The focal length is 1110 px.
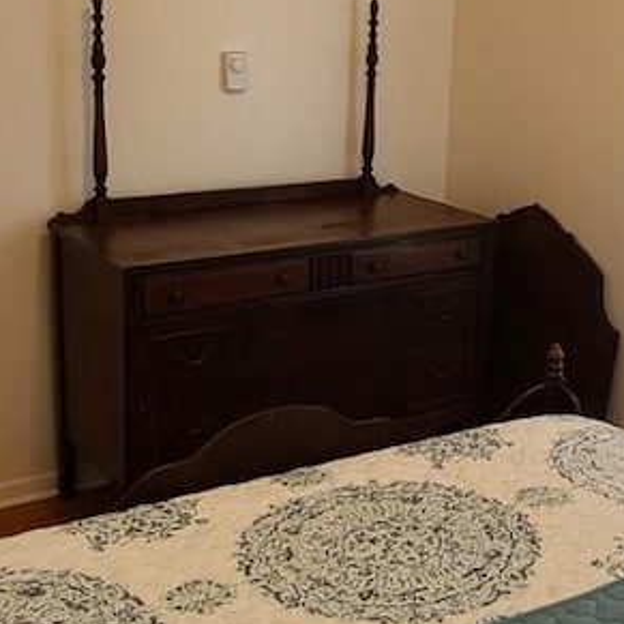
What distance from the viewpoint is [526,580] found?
159 centimetres

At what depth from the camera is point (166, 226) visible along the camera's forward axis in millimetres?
3036

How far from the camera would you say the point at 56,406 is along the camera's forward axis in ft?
10.5

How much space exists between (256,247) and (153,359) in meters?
0.38

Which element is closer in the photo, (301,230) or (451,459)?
(451,459)

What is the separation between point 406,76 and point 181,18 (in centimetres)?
80

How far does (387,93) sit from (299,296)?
919mm

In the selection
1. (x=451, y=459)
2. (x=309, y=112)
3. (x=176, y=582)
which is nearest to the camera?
(x=176, y=582)

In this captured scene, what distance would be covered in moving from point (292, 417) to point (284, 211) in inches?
50.8

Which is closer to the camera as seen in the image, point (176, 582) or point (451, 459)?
point (176, 582)

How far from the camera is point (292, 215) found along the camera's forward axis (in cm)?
319

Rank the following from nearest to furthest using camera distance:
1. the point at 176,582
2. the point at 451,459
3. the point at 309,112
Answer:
the point at 176,582 < the point at 451,459 < the point at 309,112

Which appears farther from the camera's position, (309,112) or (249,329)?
(309,112)

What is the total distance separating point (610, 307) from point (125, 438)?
4.55 ft

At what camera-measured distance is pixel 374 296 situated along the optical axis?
3012mm

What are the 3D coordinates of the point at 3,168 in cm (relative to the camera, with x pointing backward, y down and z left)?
(-294, -38, 80)

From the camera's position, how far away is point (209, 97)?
3.15 metres

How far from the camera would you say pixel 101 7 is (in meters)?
2.92

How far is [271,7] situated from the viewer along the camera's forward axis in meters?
3.18

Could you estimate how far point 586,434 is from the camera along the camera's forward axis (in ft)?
6.80

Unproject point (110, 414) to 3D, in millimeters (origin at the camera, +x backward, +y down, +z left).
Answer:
(-2814, 250, 493)

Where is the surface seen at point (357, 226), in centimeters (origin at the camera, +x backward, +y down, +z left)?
(-308, -24, -13)

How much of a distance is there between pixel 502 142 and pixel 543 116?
199mm
